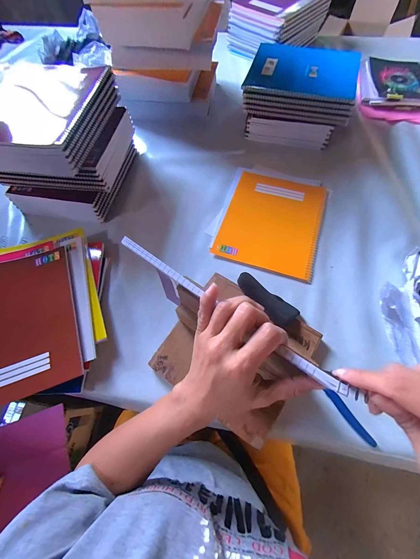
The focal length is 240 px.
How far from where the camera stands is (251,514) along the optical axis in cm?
26.6

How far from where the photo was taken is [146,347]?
1.386ft

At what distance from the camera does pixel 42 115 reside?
27.10 inches

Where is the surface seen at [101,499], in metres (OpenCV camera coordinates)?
(-0.108, 0.219, 0.241)

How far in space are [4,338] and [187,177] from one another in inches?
20.13

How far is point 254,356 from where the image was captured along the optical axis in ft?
0.635

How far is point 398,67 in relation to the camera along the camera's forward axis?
0.705m

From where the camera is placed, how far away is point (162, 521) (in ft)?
0.696

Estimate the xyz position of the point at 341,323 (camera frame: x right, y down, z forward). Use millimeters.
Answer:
(230, 77, 425)

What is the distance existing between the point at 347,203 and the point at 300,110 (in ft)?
0.824

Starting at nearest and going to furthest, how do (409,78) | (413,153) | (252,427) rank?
(252,427) < (413,153) < (409,78)

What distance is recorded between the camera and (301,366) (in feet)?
0.655

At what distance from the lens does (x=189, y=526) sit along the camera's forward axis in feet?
0.711

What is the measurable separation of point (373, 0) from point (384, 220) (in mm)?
1844

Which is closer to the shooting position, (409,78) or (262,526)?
(262,526)

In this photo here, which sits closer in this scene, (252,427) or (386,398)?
(386,398)

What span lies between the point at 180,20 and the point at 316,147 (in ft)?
1.341

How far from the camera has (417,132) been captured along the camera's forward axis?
0.617 metres

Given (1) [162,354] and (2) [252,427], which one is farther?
(1) [162,354]

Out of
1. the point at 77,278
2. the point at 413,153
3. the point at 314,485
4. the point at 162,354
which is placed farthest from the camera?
the point at 314,485

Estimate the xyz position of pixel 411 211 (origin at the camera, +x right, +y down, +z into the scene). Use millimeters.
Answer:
(426, -145, 514)

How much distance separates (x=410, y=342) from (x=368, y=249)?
18.8 centimetres

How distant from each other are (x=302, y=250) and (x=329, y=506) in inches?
41.83
